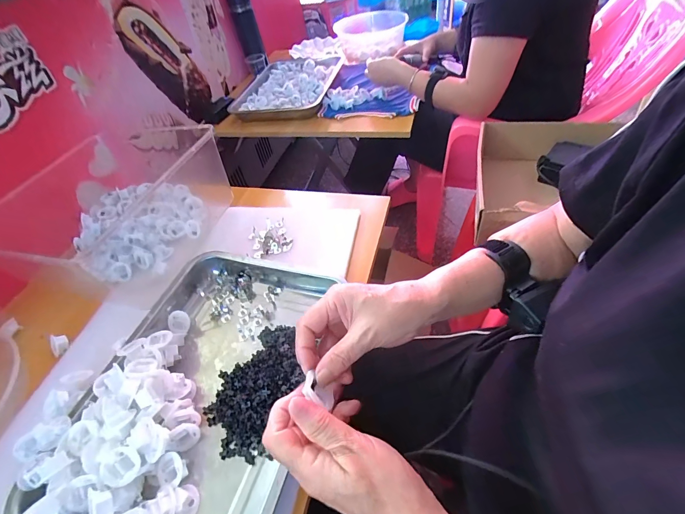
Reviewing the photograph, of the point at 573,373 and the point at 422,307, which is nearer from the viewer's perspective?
the point at 573,373

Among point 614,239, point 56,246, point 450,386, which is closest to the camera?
point 614,239

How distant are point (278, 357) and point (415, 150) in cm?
76.9

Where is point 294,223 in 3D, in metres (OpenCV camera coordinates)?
(-0.087, -0.062, 0.589)

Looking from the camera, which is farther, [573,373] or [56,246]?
[56,246]

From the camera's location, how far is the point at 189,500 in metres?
0.334

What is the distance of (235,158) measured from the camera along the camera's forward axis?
1.322 meters

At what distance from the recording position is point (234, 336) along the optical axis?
1.512 ft

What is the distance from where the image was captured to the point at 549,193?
64.6 centimetres

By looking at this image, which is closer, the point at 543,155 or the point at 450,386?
the point at 450,386

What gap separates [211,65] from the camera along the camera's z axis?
90.4 cm

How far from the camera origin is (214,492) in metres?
0.342

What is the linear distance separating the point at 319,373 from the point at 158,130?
78.5 centimetres

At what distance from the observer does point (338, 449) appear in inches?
9.31

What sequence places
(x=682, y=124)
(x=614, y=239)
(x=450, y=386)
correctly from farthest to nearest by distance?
(x=450, y=386) > (x=614, y=239) > (x=682, y=124)

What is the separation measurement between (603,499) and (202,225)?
2.031 ft

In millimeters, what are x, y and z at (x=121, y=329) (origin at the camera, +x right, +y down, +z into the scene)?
(-329, 107, 482)

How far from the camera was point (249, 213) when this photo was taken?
62.0 cm

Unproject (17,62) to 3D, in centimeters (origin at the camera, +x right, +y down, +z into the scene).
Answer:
(-54.9, -32.8, 54.6)

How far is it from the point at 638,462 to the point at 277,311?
1.305 ft

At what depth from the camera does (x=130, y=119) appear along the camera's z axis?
72.8cm

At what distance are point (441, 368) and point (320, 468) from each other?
27.1 centimetres

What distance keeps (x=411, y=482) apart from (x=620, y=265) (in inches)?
8.15
